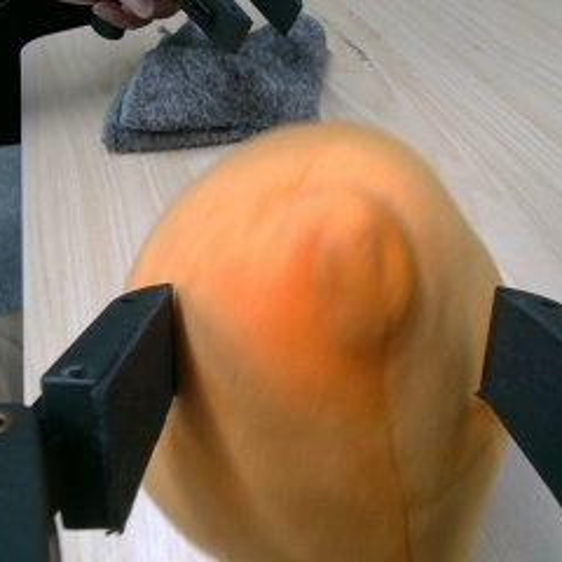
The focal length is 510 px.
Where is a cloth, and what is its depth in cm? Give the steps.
Pixel: (202, 97)
Edges: (123, 90), (321, 74)
Apparent size = sqrt((321 - 123)^2 + (90 - 74)^2) = 199 px
Real size: about 13.6 cm
Depth = focal length * real size / apparent size = 510 * 13.6 / 199 = 34.9 cm
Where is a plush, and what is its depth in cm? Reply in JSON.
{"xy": [331, 446], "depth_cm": 11.4}
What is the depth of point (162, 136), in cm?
33.1
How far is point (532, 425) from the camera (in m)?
0.085
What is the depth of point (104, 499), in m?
0.069
